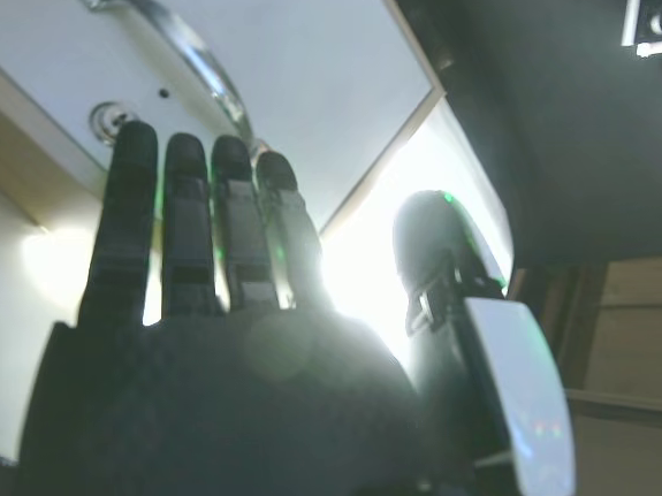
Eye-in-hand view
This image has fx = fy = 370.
Depth reading at the spot at pixel (595, 37)? No need to be exact.
about 66 cm

Distance of the spot at pixel (517, 145) from the lens? No need to be exact.
about 86 cm

If I'm looking through this camera, how far away is the spot at pixel (531, 280)? No need to be exact.
about 291 cm

